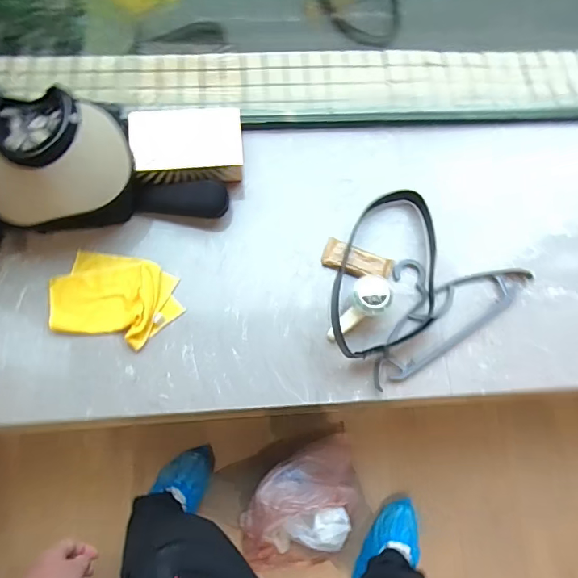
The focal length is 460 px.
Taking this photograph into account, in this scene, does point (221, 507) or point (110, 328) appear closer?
point (110, 328)

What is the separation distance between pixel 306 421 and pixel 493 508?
1.694 ft

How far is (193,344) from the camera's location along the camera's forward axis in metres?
0.879

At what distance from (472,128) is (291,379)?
69.7 centimetres

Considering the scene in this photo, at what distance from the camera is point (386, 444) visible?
1.161m

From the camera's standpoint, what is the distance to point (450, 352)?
2.954 ft

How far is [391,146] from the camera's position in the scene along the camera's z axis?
1.014 meters

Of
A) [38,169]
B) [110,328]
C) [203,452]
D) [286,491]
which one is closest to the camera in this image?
[38,169]

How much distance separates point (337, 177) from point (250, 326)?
1.209ft

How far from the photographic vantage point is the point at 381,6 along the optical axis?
3.690ft

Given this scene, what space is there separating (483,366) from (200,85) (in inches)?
34.51

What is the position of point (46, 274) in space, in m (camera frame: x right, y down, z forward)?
(-0.481, -0.028, 0.908)

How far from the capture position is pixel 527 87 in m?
1.108

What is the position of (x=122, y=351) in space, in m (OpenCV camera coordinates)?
(-0.314, 0.118, 0.863)

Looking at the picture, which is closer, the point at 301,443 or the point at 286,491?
the point at 286,491

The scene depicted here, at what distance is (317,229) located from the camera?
3.138 ft

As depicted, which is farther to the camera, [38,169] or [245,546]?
[245,546]

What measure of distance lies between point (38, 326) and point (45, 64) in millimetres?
637

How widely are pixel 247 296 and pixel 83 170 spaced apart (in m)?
0.375

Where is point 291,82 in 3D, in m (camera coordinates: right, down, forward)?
(0.007, -0.490, 1.086)

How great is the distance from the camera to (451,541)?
113.0 centimetres

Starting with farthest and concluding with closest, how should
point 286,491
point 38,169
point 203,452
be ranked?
point 203,452, point 286,491, point 38,169

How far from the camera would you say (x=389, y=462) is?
116.3 centimetres
